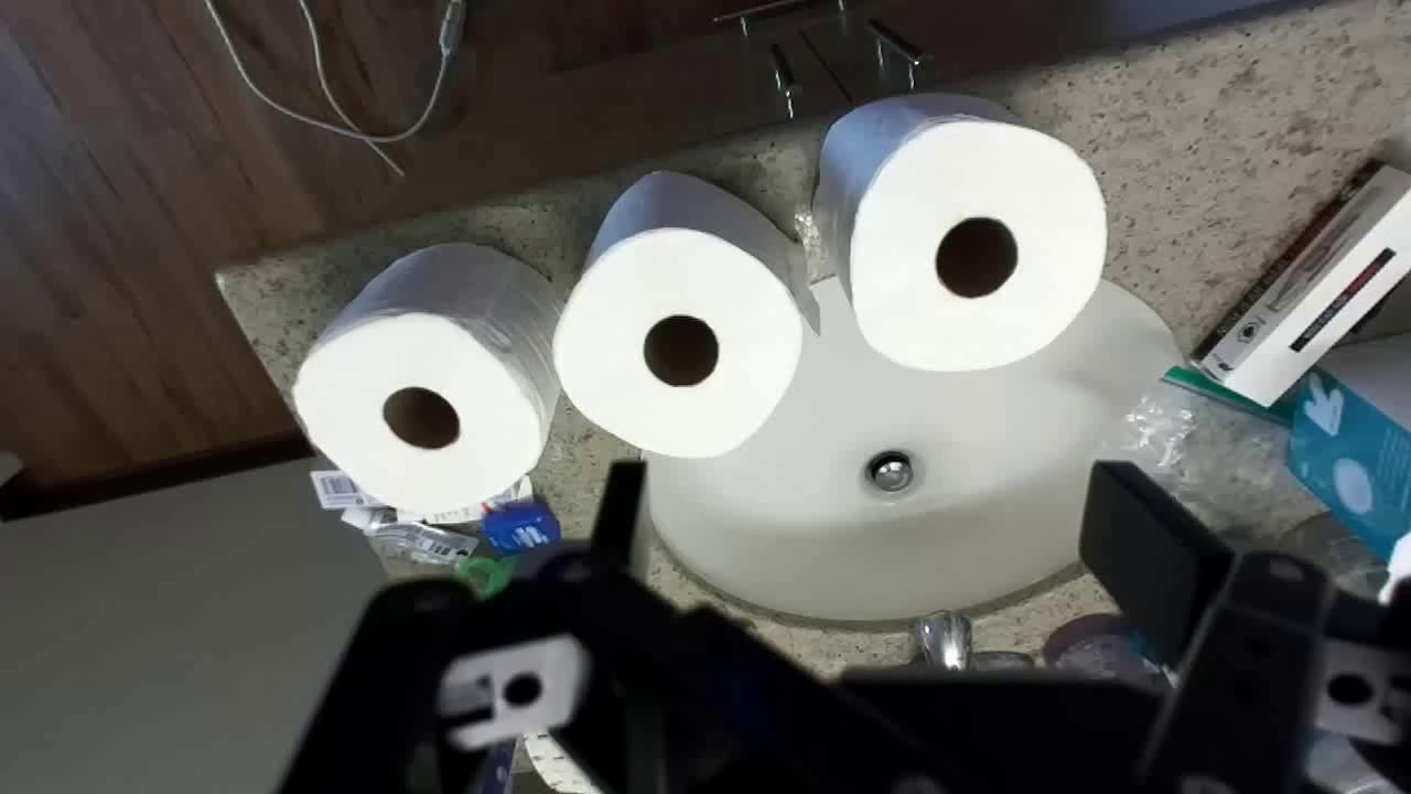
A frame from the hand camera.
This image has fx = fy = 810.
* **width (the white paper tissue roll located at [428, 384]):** 7 inches
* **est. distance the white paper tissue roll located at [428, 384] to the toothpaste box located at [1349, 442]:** 23 inches
